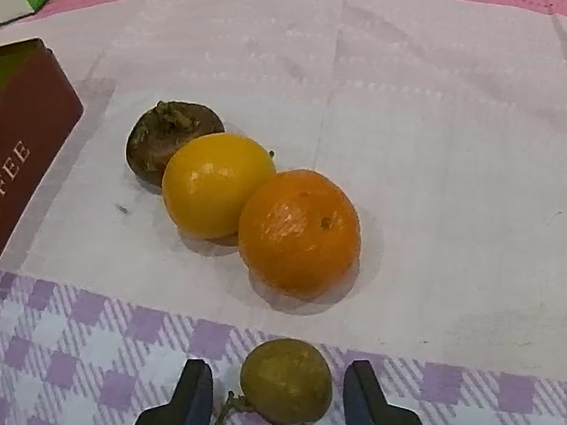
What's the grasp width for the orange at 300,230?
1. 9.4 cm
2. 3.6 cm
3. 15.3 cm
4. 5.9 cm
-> 2
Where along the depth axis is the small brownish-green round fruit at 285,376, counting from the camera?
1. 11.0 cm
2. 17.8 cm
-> 1
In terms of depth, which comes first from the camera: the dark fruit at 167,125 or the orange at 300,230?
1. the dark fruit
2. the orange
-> 2
